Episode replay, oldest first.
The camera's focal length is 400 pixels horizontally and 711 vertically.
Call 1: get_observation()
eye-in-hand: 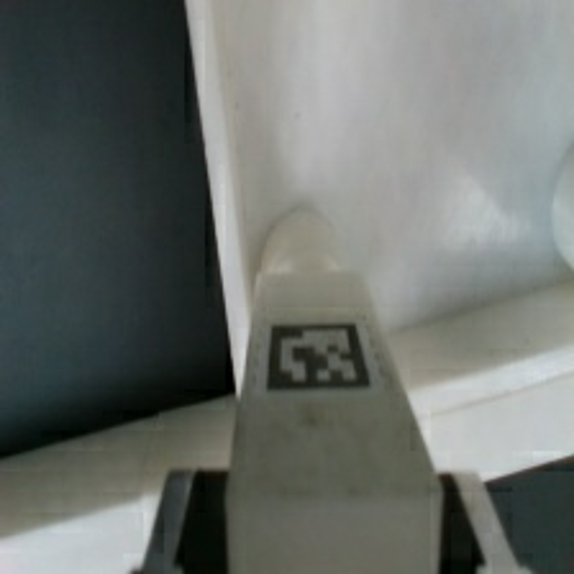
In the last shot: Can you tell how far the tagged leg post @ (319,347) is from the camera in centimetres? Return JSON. {"answer_cm": 8.5}
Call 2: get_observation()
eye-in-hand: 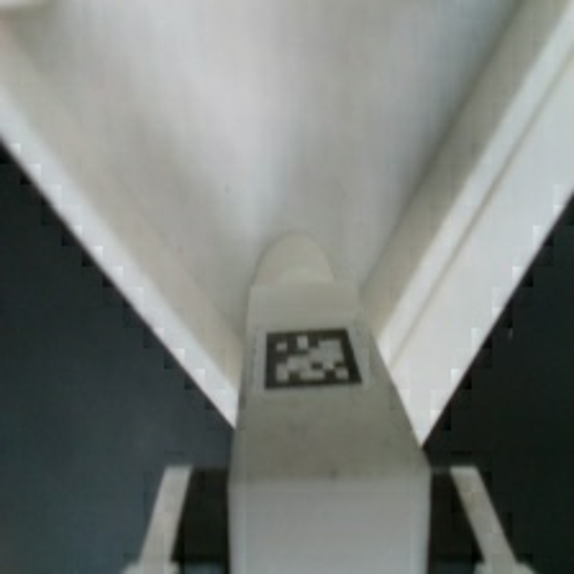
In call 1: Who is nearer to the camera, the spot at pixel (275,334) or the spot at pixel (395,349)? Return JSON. {"answer": "spot at pixel (275,334)"}
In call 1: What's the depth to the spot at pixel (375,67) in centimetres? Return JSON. {"answer_cm": 14.0}
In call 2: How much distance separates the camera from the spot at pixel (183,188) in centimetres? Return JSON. {"answer_cm": 14.4}
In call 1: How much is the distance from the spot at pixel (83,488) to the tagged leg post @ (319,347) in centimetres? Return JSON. {"answer_cm": 11.3}
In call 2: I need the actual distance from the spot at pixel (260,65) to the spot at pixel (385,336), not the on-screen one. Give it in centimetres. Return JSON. {"answer_cm": 6.7}
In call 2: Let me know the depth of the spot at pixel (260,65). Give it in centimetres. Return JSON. {"answer_cm": 13.9}
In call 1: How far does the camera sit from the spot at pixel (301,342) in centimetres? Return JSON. {"answer_cm": 8.6}
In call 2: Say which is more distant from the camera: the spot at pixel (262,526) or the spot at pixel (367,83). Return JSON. {"answer": "spot at pixel (367,83)"}
